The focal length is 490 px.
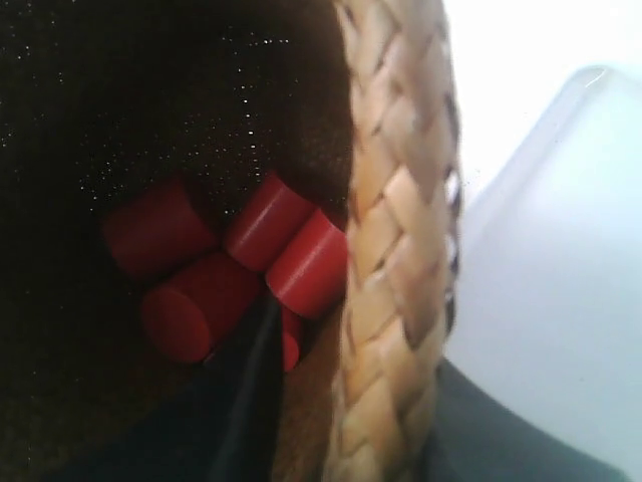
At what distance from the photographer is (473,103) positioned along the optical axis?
1.219 feet

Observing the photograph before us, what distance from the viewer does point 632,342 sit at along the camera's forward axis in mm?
303

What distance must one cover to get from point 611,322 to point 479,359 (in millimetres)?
83

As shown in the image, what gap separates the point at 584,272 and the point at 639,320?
4.1 centimetres

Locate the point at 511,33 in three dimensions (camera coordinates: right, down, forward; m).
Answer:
(0.149, -0.144, 0.388)

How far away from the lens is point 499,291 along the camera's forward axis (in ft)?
1.060

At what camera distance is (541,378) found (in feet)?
0.992

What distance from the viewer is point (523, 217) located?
0.338 meters

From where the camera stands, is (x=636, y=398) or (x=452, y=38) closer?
(x=636, y=398)

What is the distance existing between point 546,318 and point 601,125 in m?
0.146

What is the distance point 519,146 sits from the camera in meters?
0.355

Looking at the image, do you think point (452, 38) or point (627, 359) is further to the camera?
point (452, 38)

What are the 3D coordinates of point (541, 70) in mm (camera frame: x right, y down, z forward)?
(166, -111, 374)

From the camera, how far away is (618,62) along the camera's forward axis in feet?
1.205

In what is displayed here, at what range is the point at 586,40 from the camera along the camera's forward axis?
37.7 centimetres

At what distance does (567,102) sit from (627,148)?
0.168ft

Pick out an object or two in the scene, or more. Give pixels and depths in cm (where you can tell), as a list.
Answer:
- braid [396, 232]
- white tray [553, 281]: 32.1 cm
